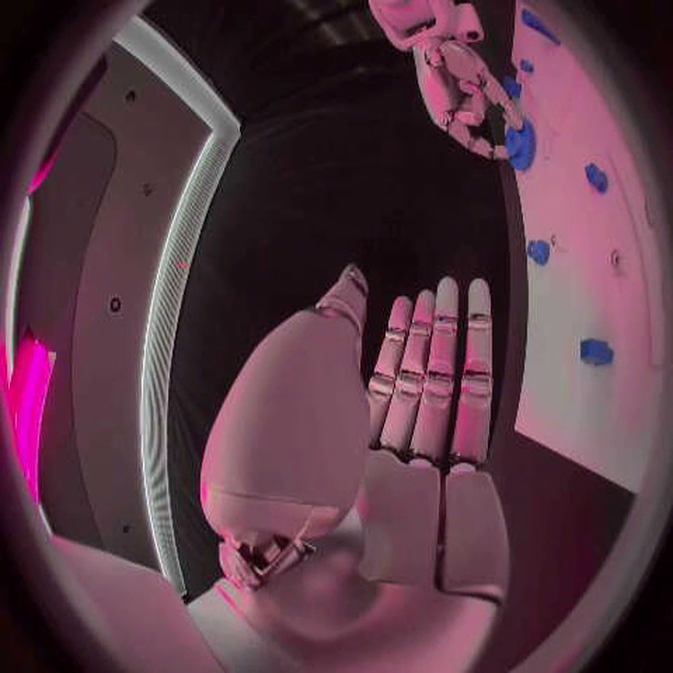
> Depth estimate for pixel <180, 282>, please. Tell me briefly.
Close to 104.5 cm.
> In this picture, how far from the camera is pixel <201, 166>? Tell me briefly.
The camera is 113.2 cm from pixel <201, 166>.
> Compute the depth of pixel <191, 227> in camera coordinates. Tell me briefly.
About 109.3 cm.
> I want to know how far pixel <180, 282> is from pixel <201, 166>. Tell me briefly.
They're about 87.2 cm apart.
